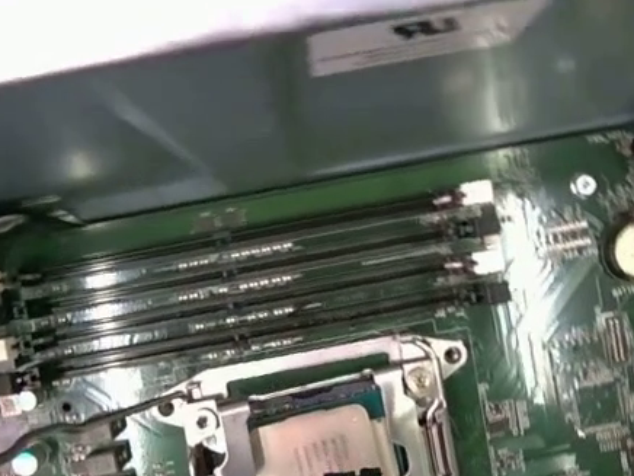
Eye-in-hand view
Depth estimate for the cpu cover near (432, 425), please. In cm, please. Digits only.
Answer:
17.9
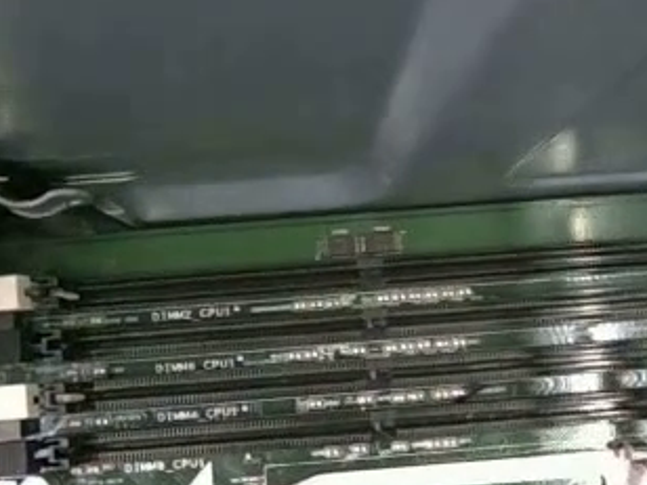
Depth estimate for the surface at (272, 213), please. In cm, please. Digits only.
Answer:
17.5
